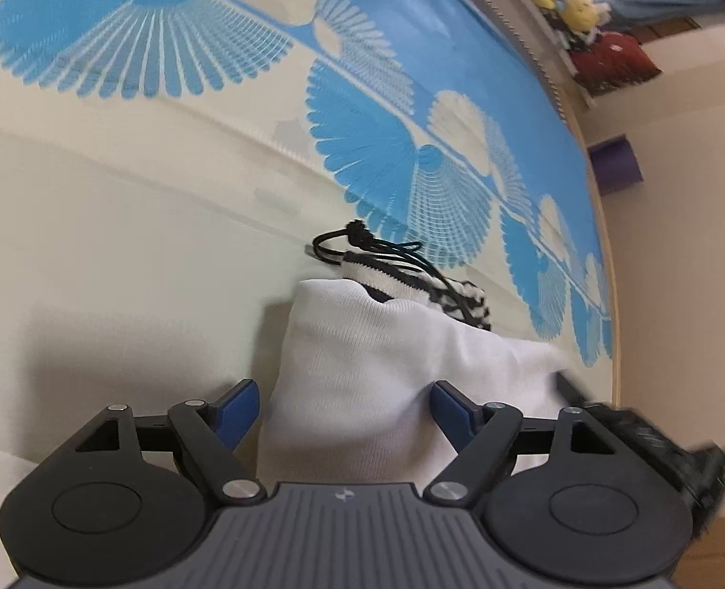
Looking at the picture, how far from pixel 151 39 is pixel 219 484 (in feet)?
0.836

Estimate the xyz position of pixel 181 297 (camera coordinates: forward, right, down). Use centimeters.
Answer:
(16.3, -9.2, 0.1)

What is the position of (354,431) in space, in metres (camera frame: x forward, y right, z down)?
(0.148, -0.003, 0.060)

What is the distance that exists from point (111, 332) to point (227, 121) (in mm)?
142

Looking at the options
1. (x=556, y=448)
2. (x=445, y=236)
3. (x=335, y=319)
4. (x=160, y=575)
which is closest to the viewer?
(x=160, y=575)

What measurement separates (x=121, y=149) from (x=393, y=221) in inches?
8.08

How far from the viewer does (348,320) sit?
157 millimetres

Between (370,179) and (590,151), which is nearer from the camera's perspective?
(370,179)

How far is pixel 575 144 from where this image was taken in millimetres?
982

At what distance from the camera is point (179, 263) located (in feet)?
0.538

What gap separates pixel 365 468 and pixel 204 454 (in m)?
0.095

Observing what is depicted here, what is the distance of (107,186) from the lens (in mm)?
140

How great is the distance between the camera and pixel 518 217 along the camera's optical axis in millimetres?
471

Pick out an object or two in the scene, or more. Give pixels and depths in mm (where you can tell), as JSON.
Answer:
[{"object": "bedspread", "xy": [120, 270], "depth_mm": 141}, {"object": "folded garment", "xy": [372, 364]}, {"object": "black drawstring", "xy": [359, 233], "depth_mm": 235}]

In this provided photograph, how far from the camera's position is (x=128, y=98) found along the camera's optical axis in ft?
0.485

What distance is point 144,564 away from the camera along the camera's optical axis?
3.4 centimetres

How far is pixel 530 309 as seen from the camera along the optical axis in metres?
0.444

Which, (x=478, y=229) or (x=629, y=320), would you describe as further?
(x=629, y=320)
